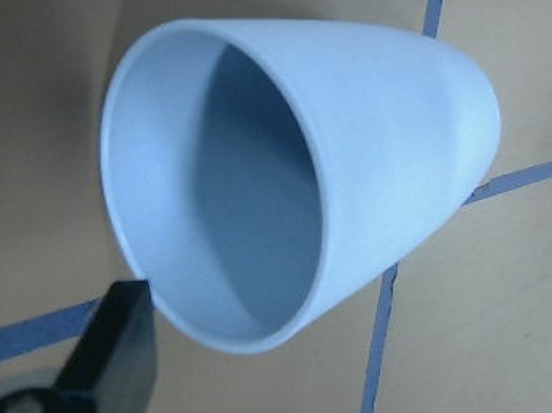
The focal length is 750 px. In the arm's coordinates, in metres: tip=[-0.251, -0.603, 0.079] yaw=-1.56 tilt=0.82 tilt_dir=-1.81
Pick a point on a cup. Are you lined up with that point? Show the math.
Cup: pixel (282, 156)
Where the gripper would land if lowered vertically: (342, 272)
Gap right in the image ~ 0.042 m (as if seen from straight overhead; perspective puts the point's pixel left of the landing spot)
Gap up in the image ~ -0.008 m (as if seen from straight overhead; perspective puts the point's pixel above the landing spot)
Image right, in the arm's axes = (cos(yaw), sin(yaw)) = (cos(-1.56), sin(-1.56)) = (0.011, -1.000)
Image up, in the arm's axes = (-sin(yaw), cos(yaw)) = (1.000, 0.011)
Move = gap right * image right + gap up * image up = 0.042 * (0.011, -1.000) + (-0.008) * (1.000, 0.011) = (-0.008, -0.042) m
Target = tip + move = (-0.251, -0.603) + (-0.008, -0.042) = (-0.259, -0.645) m
Length of the move = sqrt((-0.008)**2 + (-0.042)**2) = 0.043 m
Lined up (within 0.02 m)? 0.043 >= 0.02, so no
